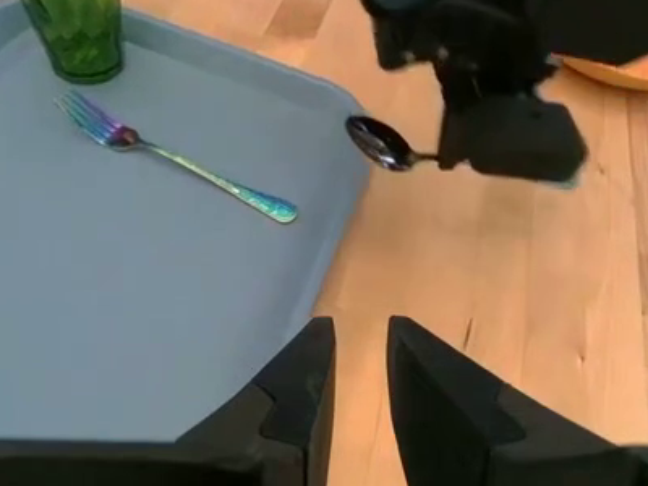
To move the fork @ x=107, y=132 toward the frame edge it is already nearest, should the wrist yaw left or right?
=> right
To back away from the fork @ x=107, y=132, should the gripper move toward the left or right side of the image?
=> right
